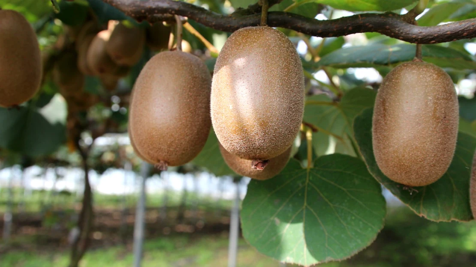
> Is the distance from the camera to the hanging kiwi @ <257, 94> smaller than the distance from the camera to the green leaf @ <314, 211>?
yep
> How far would I have to move to get from the green leaf @ <314, 211> to the point at <19, 94> in a straight line? No need to be exact. Use a full sentence.
From the green leaf @ <314, 211> to the point at <19, 94> it is 200 mm.
> Compare the leaf stem @ <200, 37> with the point at <381, 148>: which one is closer to the camera? Use a full sentence.
Looking at the leaf stem @ <200, 37> and the point at <381, 148>, the camera sits closer to the point at <381, 148>.
> I'm trying to figure out if the point at <215, 167> or the point at <19, 94> is closer to the camera. Which? Use a full sentence.
Weighing the point at <215, 167> against the point at <19, 94> for camera distance, the nearer is the point at <19, 94>.
